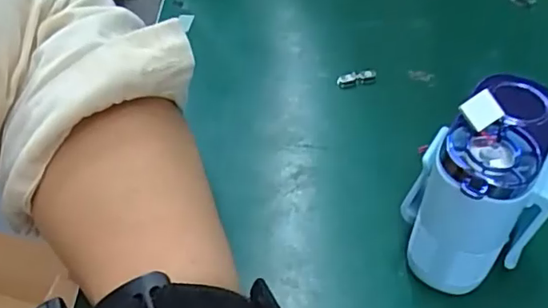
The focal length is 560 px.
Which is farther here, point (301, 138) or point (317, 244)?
point (301, 138)

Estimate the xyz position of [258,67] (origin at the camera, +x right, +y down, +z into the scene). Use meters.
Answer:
(-0.012, -0.062, 0.407)

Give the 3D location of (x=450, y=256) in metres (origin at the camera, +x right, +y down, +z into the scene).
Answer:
(0.075, 0.044, 0.240)

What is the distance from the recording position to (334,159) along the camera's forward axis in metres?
0.324

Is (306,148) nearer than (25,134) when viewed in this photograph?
No

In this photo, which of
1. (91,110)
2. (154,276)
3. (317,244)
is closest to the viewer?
(154,276)

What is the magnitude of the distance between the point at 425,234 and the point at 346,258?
0.047m

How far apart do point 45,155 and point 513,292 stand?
22.0 cm

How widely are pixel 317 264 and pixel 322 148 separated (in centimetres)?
7.8

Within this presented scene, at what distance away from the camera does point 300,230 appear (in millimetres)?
291

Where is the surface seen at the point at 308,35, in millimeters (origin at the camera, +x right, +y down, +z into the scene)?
(24, -84, 406)

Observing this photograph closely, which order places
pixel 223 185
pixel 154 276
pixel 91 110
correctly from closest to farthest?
pixel 154 276 < pixel 91 110 < pixel 223 185

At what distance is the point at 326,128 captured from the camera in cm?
33.8

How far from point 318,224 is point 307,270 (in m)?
0.029

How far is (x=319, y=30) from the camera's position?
0.410 m

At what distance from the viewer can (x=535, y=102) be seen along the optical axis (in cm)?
23.2

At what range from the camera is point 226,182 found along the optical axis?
0.324 meters

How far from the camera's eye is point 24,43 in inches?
10.53

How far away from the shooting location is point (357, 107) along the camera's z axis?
1.157 feet

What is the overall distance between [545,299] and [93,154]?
0.212 m

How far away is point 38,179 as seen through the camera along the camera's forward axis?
0.246m

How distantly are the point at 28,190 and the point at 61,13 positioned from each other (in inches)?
3.63

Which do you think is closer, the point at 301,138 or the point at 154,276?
the point at 154,276
